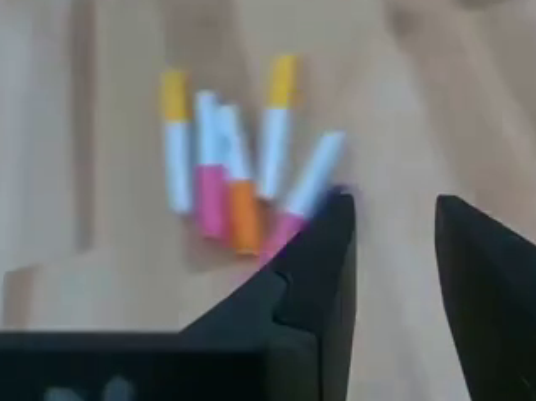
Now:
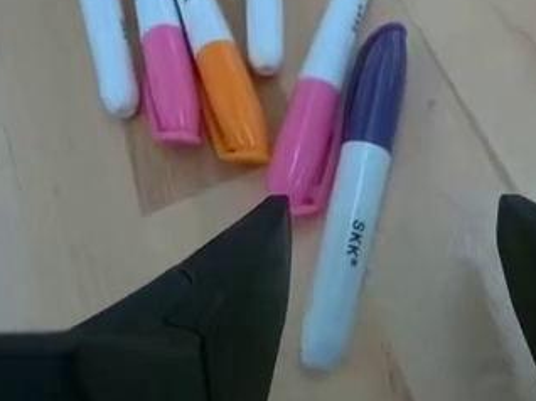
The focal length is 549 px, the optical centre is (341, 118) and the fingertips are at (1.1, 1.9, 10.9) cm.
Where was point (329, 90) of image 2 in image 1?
[298, 221]
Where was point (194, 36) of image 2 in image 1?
[229, 173]
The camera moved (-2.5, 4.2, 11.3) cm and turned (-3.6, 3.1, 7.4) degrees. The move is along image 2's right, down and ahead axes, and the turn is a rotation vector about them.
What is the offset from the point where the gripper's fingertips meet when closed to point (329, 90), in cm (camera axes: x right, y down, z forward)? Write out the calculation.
In image 1: (298, 221)
Lens distortion: small
Without the rotation = (298, 221) rotated by (3.6, -3.1, -7.4) degrees = (280, 193)
Parallax in y = 193 - 90 = 103 px
Pixels from centre = 193 - 118 = 75 px
Depth = (focal length × move down - pixels from centre × move ahead) / parallax = (549 × 4.2 - 75 × 11.3) / 103 = (2305.8 - 847.5) / 103 = 1458.3 / 103 = 14.2 cm
Right of the camera = (x - centre x) × depth / focal length = (329 - 341) × 14.2 / 549 = -0.3 cm
Down from the camera = (y - centre y) × depth / focal length = (90 - 118) × 14.2 / 549 = -0.7 cm
Offset = (right, down, depth) - fingertips = (-0.3, -0.7, 14.2) - (1.1, 1.9, 10.9) = (-1.4, -2.6, 3.3) cm
Would closing now pinch that exact spot? no
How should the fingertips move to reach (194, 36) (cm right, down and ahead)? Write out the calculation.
In image 1: (229, 173)
Lens distortion: small
Without the rotation = (229, 173) rotated by (3.6, -3.1, -7.4) degrees = (204, 155)
Parallax in y = 155 - 36 = 119 px
Pixels from centre = 155 - 118 = 37 px
Depth = (focal length × move down - pixels from centre × move ahead) / parallax = (549 × 4.2 - 37 × 11.3) / 119 = (2305.8 - 418.1) / 119 = 1887.7 / 119 = 15.9 cm
Right of the camera = (x - centre x) × depth / focal length = (194 - 341) × 15.9 / 549 = -4.3 cm
Down from the camera = (y - centre y) × depth / focal length = (36 - 118) × 15.9 / 549 = -2.4 cm
Offset = (right, down, depth) - fingertips = (-4.3, -2.4, 15.9) - (1.1, 1.9, 10.9) = (-5.4, -4.3, 5.0) cm
Would closing now pinch that exact spot? no
